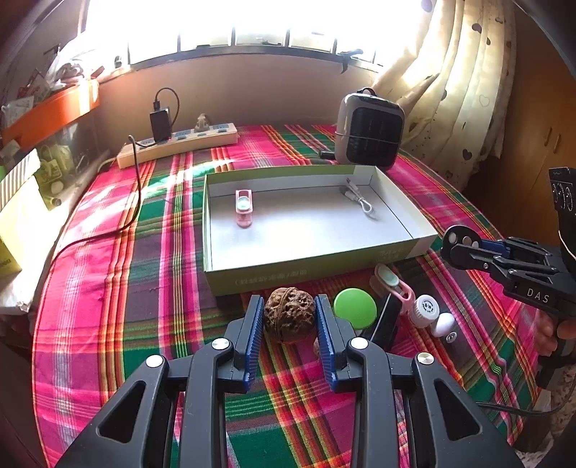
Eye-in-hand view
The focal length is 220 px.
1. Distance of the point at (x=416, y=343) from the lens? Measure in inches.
The camera is 6.3 in from the point at (x=416, y=343).
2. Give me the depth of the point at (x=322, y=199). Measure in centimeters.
Depth: 28.4 cm.
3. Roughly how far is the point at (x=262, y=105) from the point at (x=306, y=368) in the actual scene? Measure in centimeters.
roughly 59.0 cm
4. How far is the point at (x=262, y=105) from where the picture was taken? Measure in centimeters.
Around 50.5 cm.
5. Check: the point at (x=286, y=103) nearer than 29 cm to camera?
No
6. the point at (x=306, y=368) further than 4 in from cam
Yes
